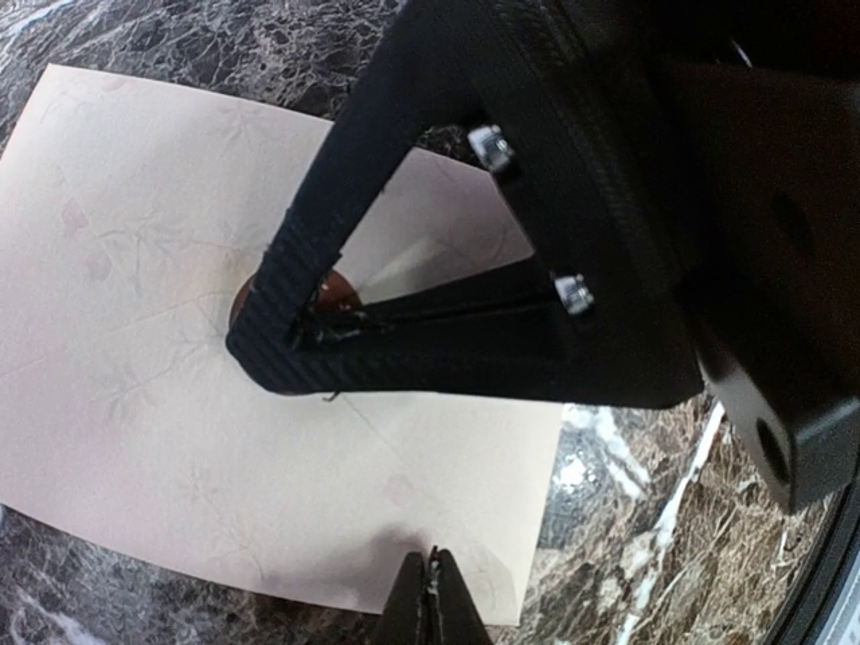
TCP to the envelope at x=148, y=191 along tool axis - 3.6 centimetres.
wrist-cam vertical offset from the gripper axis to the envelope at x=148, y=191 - Up: 7.8 centimetres.
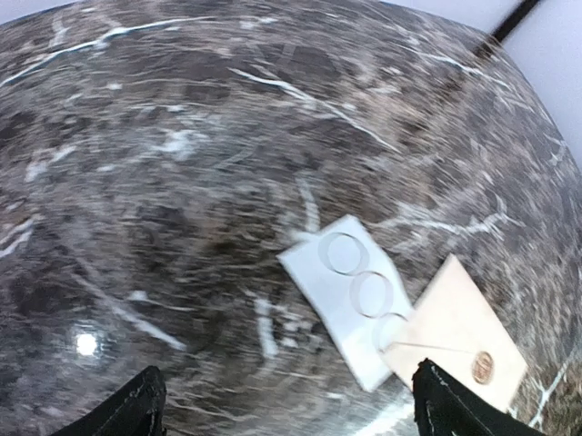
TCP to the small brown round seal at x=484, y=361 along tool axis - 8.6 centimetres.
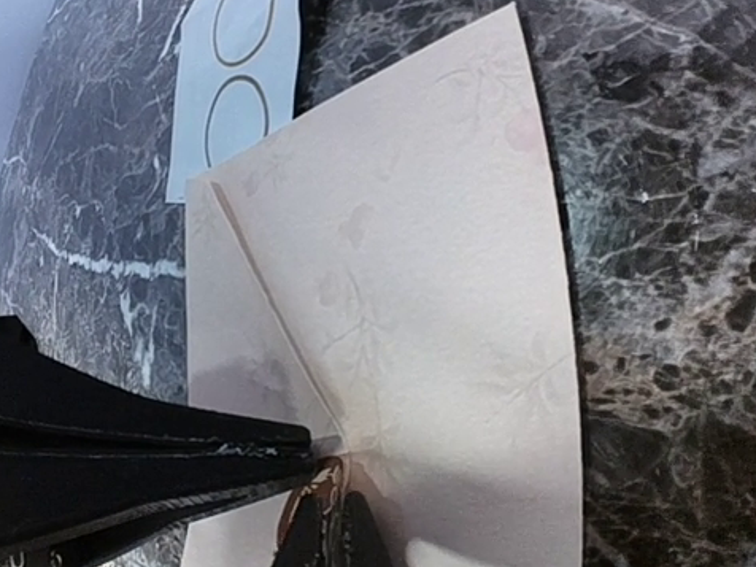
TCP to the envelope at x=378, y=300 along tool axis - 2.7 centimetres.
